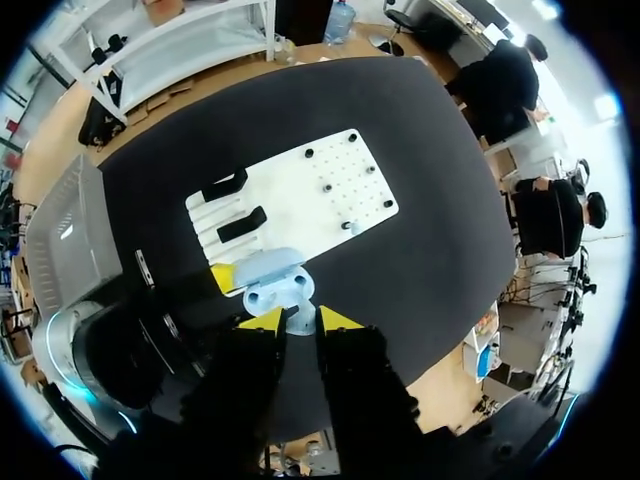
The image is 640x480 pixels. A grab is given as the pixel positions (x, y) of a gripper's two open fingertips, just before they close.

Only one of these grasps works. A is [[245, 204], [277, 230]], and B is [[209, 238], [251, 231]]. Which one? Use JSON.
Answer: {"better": "A", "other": "finger_hits_object"}

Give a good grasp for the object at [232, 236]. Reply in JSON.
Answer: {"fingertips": [[237, 213], [250, 241]]}

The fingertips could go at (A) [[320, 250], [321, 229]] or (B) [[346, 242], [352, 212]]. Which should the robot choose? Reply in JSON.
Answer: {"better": "B", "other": "misses"}

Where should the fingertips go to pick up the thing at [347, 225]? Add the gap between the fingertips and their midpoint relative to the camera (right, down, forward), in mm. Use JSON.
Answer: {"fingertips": [[350, 240], [351, 216]], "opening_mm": 35, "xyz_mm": [62, -7, 302]}

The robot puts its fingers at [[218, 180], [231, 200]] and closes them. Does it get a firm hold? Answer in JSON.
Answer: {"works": true}

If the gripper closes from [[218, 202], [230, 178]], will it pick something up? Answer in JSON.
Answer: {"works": false, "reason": "finger_hits_object"}

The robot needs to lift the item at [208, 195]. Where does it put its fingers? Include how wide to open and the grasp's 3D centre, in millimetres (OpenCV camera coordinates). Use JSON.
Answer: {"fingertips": [[221, 177], [233, 201]], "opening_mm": 42, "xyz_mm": [-112, -62, 277]}

